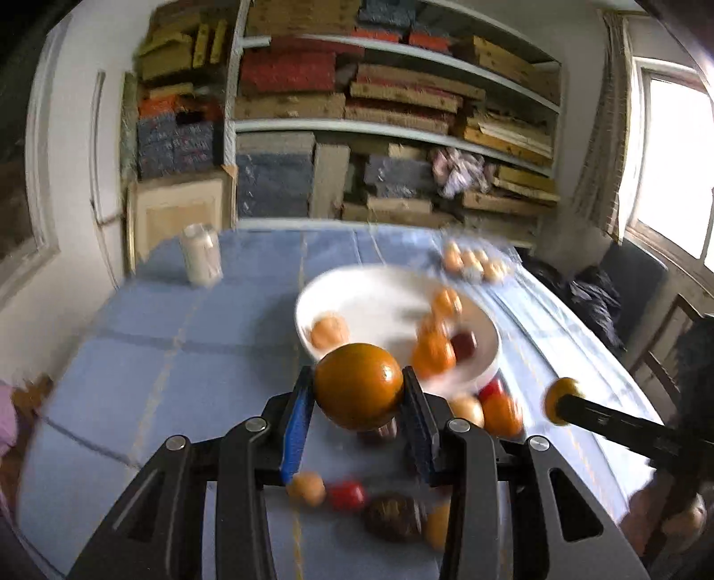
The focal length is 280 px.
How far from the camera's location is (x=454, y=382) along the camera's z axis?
28.0cm

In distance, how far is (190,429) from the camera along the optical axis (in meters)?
0.20

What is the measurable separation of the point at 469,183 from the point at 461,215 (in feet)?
0.64

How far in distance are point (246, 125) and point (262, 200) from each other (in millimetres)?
409

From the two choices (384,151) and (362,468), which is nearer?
(362,468)

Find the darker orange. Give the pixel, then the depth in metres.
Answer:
(358, 386), 0.099 metres

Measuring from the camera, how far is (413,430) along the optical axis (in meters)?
0.09

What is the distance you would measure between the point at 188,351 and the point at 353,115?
1261 millimetres

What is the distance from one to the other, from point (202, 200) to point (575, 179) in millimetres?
2073

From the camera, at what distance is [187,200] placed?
42.75 inches

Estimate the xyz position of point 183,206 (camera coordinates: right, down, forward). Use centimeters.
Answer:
(-86.5, -47.8, 109.0)

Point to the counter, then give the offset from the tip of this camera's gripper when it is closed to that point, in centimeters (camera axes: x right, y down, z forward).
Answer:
[134, 357], offset (-27.9, 3.2, 12.2)

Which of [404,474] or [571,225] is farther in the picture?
[571,225]

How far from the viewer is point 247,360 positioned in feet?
0.96

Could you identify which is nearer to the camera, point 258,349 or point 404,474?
point 404,474

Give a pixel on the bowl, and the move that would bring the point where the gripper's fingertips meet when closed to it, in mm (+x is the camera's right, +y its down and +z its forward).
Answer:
(371, 286), offset (19, -62, 293)

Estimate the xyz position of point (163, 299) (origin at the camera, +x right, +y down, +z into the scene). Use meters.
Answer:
(-0.311, -0.007, 0.357)

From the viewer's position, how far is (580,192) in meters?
1.12

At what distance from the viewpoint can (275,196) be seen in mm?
1290

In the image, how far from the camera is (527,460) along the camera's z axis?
0.06 metres
